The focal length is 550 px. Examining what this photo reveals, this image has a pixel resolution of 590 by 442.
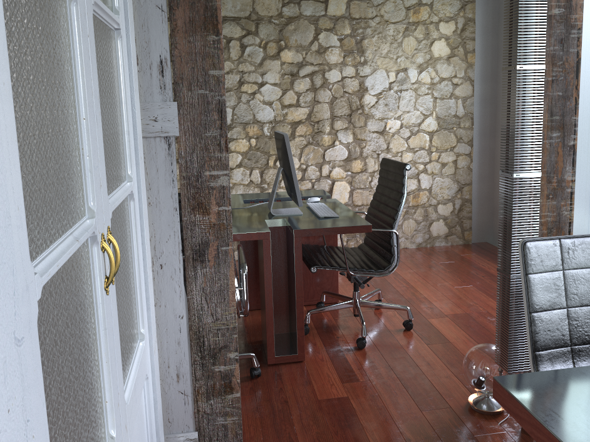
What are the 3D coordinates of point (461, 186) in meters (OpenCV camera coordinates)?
(1.58, -0.33, 5.23)

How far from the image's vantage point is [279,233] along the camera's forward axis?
3.18 m

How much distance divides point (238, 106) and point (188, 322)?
9.85 feet

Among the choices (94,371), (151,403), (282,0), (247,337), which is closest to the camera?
(94,371)

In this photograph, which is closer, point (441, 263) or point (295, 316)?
point (295, 316)

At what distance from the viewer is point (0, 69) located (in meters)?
0.58

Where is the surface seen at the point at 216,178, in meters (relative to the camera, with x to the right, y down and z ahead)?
(-0.28, -0.16, 2.00)

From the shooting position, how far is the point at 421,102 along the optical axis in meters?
5.00

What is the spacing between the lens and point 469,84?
198 inches

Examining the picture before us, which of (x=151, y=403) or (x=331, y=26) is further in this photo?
(x=331, y=26)

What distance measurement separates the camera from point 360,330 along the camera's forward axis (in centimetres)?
343

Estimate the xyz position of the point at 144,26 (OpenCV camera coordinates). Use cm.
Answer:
(-51, -66, 187)

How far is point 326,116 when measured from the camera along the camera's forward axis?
16.1 ft

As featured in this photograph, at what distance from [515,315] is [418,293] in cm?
185

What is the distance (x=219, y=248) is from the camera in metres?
2.05

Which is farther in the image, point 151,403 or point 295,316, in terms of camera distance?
point 295,316

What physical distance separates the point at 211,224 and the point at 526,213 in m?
1.20

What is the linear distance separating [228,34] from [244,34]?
0.44ft

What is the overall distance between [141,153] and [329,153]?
345cm

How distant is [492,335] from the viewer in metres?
3.29

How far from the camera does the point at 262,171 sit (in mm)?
4910

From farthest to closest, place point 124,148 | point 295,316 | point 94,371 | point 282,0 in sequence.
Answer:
point 282,0
point 295,316
point 124,148
point 94,371

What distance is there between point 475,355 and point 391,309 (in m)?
1.30
